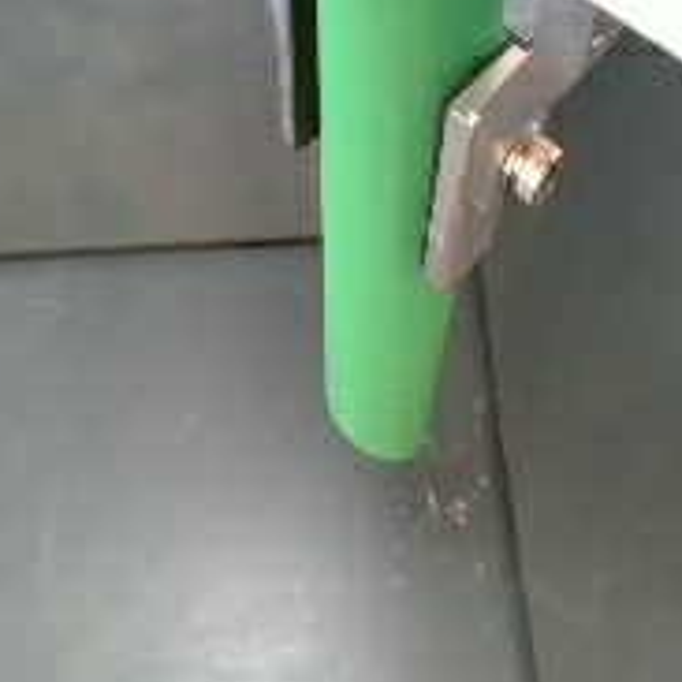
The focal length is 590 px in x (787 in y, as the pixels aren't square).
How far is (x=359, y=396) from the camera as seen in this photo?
207mm

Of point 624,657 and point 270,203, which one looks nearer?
point 624,657

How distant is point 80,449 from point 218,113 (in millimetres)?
170

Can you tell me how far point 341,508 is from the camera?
1.035 ft

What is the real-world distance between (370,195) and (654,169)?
0.20 meters

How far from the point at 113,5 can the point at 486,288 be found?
10.14 inches

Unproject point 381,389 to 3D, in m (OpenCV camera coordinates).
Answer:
(0.014, 0.012, 0.200)

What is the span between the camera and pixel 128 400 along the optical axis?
34.7 centimetres

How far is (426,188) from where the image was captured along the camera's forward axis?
0.501 ft

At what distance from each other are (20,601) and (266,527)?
0.13 m

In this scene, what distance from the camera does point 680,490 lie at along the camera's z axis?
0.24 metres

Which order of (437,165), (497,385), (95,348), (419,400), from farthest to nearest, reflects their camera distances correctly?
(95,348)
(497,385)
(419,400)
(437,165)

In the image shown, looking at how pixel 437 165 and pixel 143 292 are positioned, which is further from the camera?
pixel 143 292

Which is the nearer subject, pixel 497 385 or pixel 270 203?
pixel 497 385

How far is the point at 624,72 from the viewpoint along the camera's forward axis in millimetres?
307

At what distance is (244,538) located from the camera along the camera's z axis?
31.3cm

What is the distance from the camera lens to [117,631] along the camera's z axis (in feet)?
0.98

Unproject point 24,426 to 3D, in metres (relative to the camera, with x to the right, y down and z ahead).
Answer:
(-0.187, 0.038, 0.345)

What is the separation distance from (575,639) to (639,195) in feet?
0.53

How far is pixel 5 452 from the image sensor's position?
0.34 meters

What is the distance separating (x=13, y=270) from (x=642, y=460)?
383 mm

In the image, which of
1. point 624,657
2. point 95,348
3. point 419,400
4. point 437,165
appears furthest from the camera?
point 95,348

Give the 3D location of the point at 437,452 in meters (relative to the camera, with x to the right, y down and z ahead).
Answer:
(0.053, 0.046, 0.324)
